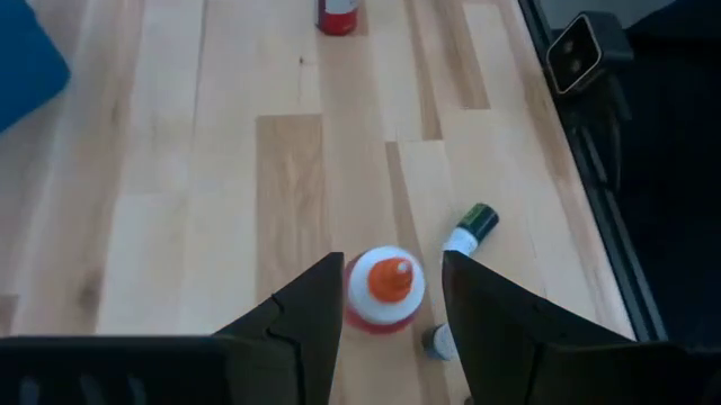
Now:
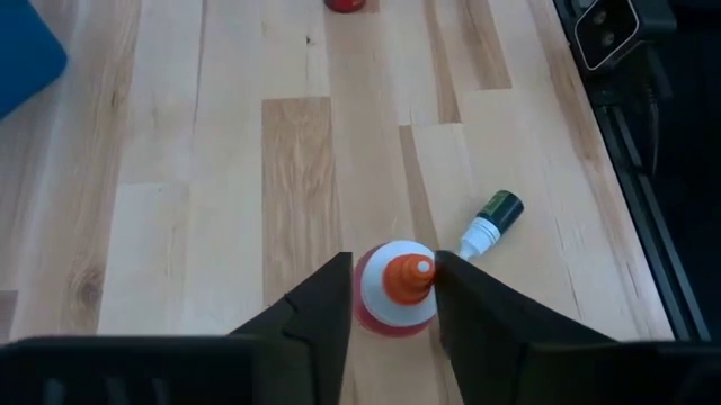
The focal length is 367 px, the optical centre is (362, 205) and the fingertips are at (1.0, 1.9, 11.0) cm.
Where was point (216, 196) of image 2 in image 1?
[213, 206]
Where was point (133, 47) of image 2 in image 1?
[134, 63]
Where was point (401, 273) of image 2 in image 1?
[384, 275]
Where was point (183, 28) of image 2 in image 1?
[182, 46]
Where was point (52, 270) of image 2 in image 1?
[52, 275]
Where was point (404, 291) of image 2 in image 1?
[387, 291]
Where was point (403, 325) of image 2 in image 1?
[386, 323]
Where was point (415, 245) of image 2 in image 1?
[398, 251]
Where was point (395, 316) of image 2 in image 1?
[379, 314]
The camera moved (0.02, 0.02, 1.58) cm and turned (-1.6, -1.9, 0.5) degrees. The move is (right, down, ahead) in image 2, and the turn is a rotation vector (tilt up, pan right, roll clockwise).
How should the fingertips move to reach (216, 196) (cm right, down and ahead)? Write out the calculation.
In image 1: (213, 206)
Lens distortion: small, but the shift is too small to rely on once the turn is undone
Depth ≈ 22.1 cm
Right of the camera = (x - centre x) * depth / focal length = (216 - 362) * 22.1 / 367 = -8.8 cm
Down from the camera = (y - centre y) * depth / focal length = (196 - 205) * 22.1 / 367 = -0.5 cm
Offset = (right, down, depth) - fingertips = (-8.8, -0.5, 22.1) - (1.0, 1.9, 11.0) = (-9.8, -2.4, 11.1) cm
Between the fingers? no
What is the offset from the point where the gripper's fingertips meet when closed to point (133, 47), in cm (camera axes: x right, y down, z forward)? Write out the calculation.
In image 1: (134, 63)
Lens distortion: small
With the camera's turn undone = (134, 63) rotated by (1.6, 1.9, -0.5) degrees = (147, 56)
Disparity in x = 147 - 133 = 14 px
Pixels from centre = 147 - 362 = -215 px
Depth = (focal length * move right - pixels from centre * move ahead) / disparity = (367 * 0.02 - (-215) * 1.58) / 14 = (7.34 - (-339.7)) / 14 = 347.04 / 14 = 24.8 cm
Right of the camera ≈ -15.7 cm
Down from the camera ≈ -10.9 cm
Offset = (right, down, depth) - fingertips = (-15.7, -10.9, 24.8) - (1.0, 1.9, 11.0) = (-16.7, -12.8, 13.8) cm
Between the fingers? no
